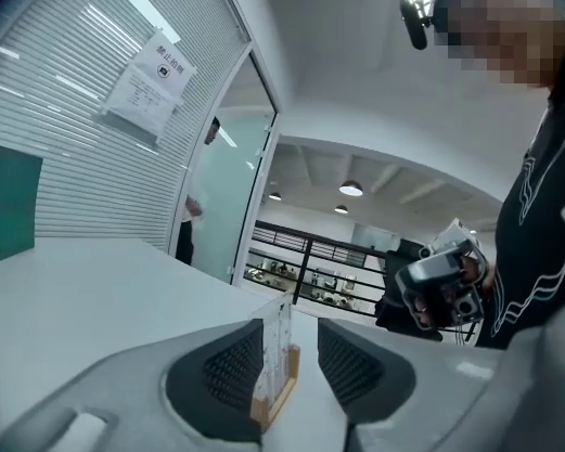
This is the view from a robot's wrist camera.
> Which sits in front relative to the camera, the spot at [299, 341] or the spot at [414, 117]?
spot at [299, 341]
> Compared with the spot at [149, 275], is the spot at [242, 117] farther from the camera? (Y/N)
Y
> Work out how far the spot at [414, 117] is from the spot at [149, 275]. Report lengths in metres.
2.94
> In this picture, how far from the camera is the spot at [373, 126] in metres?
1.74
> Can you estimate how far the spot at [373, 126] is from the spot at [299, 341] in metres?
2.37
